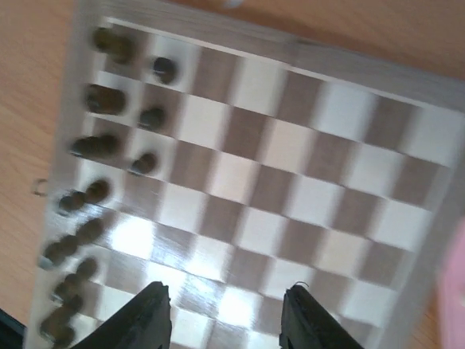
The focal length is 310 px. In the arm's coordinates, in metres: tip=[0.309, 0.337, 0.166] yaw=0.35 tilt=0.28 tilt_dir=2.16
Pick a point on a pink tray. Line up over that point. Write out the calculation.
Pink tray: at (460, 326)
Spot straight below the gripper: (243, 208)
Error right in the image ≈ 0.174 m
Error up in the image ≈ -0.100 m
Image right, in the arm's axes = (cos(yaw), sin(yaw)) = (cos(0.35), sin(0.35)) = (0.939, 0.343)
Image up, in the arm's axes = (-sin(yaw), cos(yaw)) = (-0.343, 0.939)
Move = error right * image right + error up * image up = 0.174 * (0.939, 0.343) + (-0.100) * (-0.343, 0.939) = (0.198, -0.034) m
New position = tip + move = (0.309, 0.337) + (0.198, -0.034) = (0.507, 0.303) m
Distance to move = sqrt(0.198^2 + (-0.034)^2) = 0.201 m
Already lined up (within 0.02 m)? 0.201 >= 0.02, so no
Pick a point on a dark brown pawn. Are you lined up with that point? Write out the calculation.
Dark brown pawn: at (103, 99)
Spot straight below the gripper: (243, 208)
Error right in the image ≈ -0.080 m
Error up in the image ≈ 0.069 m
Image right, in the arm's axes = (cos(yaw), sin(yaw)) = (cos(0.35), sin(0.35)) = (0.939, 0.343)
Image up, in the arm's axes = (-sin(yaw), cos(yaw)) = (-0.343, 0.939)
Move = error right * image right + error up * image up = -0.080 * (0.939, 0.343) + 0.069 * (-0.343, 0.939) = (-0.099, 0.037) m
New position = tip + move = (0.309, 0.337) + (-0.099, 0.037) = (0.210, 0.374) m
Distance to move = sqrt((-0.099)^2 + 0.037^2) = 0.106 m
Lined up (within 0.02 m)? 0.106 >= 0.02, so no
